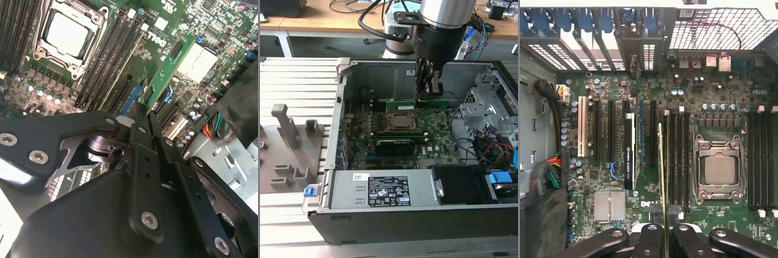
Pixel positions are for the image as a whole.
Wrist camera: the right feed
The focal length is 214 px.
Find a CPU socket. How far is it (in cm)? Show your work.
Pixel: (719, 170)
Opposite edges: (718, 141), (719, 199)
Size in the image = sqrt((719 - 718)^2 + (199 - 141)^2) = 58 px
Real size: about 8.3 cm
Depth = focal length * real size / size in the image = 214 * 8.3 / 58 = 30.6 cm
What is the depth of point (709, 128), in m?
0.316
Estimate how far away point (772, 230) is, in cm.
31.2
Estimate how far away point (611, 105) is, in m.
0.311
